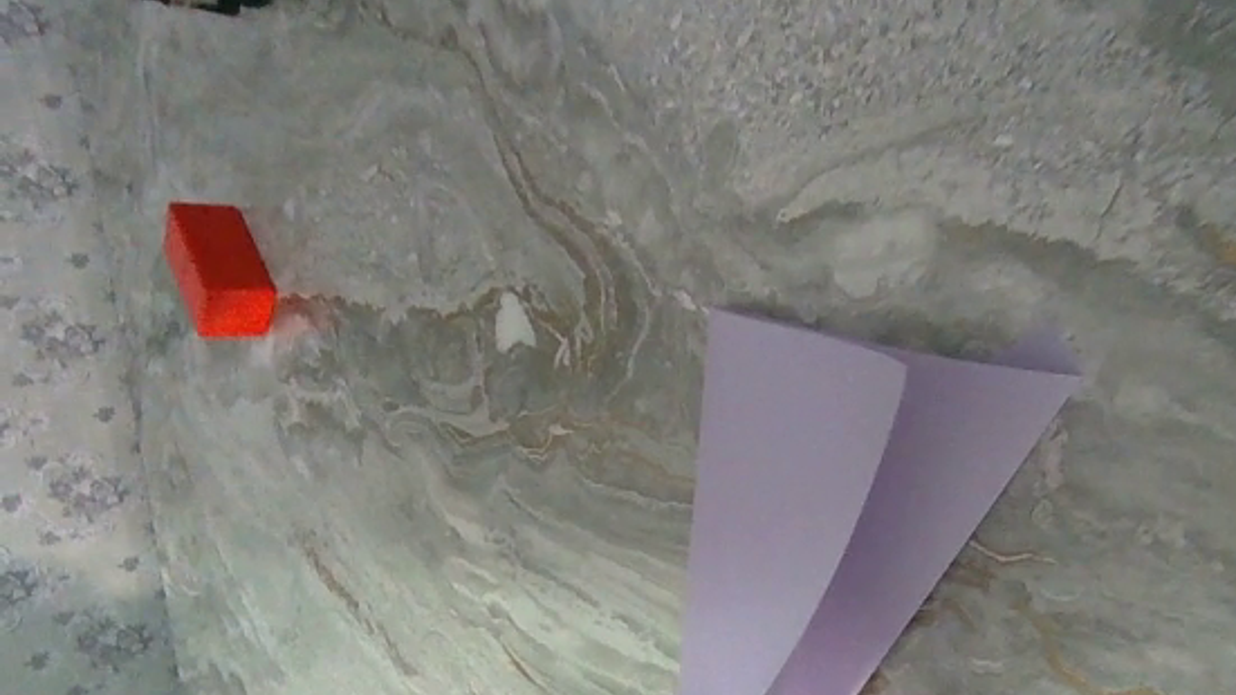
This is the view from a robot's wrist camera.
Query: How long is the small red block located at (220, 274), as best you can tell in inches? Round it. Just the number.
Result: 3
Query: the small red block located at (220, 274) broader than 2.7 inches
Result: no
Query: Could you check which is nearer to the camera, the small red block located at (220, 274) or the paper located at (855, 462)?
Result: paper
